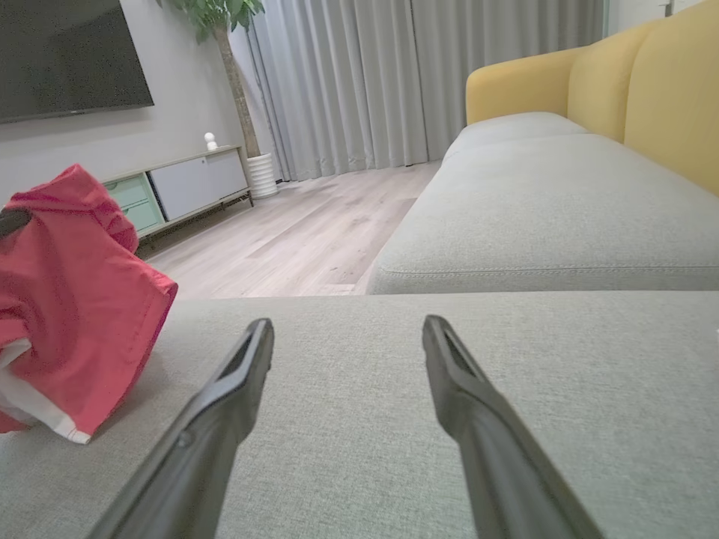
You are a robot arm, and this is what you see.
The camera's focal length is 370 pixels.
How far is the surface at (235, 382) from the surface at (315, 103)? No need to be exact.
approximately 4.0 meters
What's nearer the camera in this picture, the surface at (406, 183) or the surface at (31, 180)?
the surface at (31, 180)
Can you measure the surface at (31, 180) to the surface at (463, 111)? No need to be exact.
approximately 3.1 meters
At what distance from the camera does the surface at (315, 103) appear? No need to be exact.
approximately 3.7 meters
